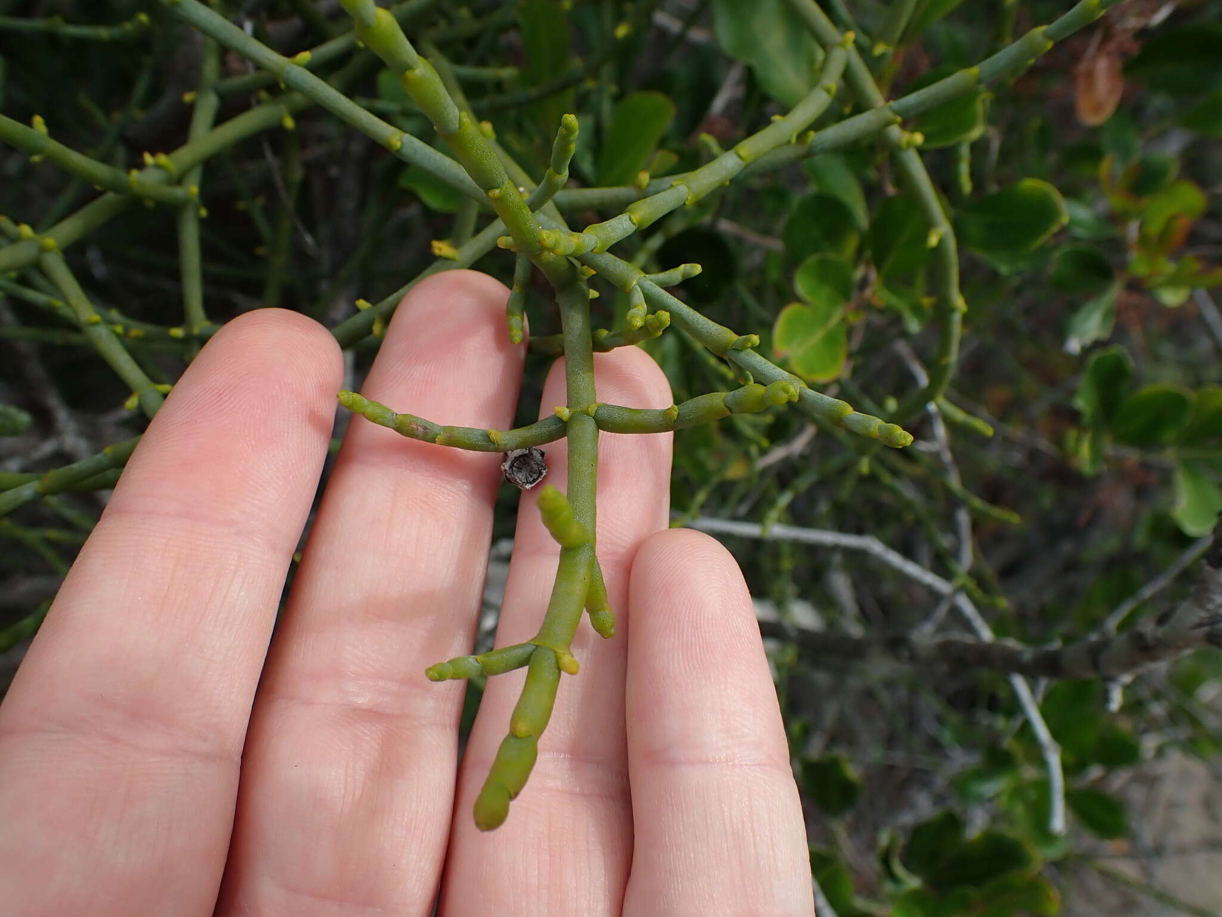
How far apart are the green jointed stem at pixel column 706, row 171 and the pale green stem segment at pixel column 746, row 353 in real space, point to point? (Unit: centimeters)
2.2cm
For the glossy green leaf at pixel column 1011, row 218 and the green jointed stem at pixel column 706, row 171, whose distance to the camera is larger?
the glossy green leaf
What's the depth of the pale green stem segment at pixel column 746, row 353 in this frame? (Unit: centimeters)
11.3cm
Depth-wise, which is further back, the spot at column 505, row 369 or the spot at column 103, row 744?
the spot at column 505, row 369
